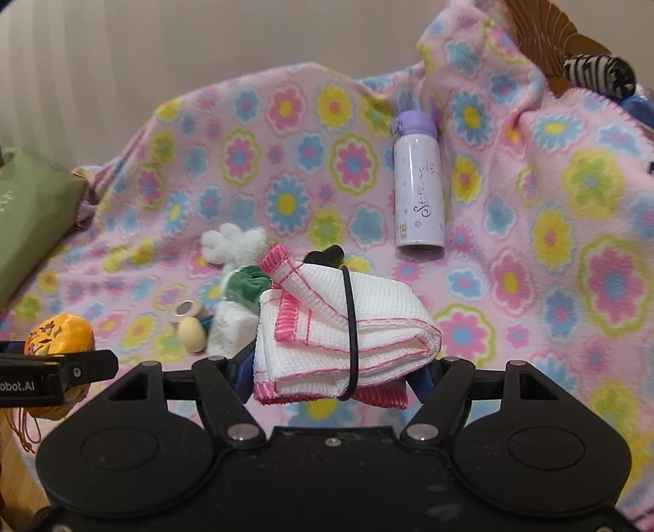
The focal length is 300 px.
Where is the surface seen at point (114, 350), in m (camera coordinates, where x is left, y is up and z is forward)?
(0.277, -0.099, 0.300)

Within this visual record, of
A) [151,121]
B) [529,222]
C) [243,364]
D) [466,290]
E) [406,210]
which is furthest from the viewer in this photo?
[151,121]

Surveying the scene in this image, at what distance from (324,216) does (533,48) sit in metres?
0.446

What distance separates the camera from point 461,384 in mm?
76

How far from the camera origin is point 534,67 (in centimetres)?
26.5

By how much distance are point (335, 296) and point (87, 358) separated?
142mm

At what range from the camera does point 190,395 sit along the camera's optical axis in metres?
0.082

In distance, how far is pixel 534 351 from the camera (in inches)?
8.71

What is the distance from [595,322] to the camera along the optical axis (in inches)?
6.42

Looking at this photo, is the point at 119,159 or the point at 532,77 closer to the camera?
the point at 532,77

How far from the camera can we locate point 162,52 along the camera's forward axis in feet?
1.170

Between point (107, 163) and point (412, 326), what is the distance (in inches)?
25.61

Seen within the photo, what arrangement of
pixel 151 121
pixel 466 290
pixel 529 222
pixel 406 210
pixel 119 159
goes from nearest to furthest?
pixel 529 222, pixel 466 290, pixel 406 210, pixel 151 121, pixel 119 159

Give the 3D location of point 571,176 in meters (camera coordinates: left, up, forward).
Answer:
(-0.200, 0.080, 0.192)

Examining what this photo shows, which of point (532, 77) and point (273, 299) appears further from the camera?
point (532, 77)

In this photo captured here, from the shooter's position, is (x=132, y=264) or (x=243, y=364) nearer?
(x=243, y=364)

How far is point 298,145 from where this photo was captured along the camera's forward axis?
0.390 m

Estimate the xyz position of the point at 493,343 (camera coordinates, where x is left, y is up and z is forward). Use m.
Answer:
(-0.141, -0.065, 0.243)

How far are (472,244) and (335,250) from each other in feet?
0.548

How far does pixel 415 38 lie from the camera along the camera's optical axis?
1.137 feet

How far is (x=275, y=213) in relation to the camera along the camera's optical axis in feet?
1.365

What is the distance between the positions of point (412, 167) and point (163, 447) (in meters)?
0.373

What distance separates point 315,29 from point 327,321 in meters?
0.449
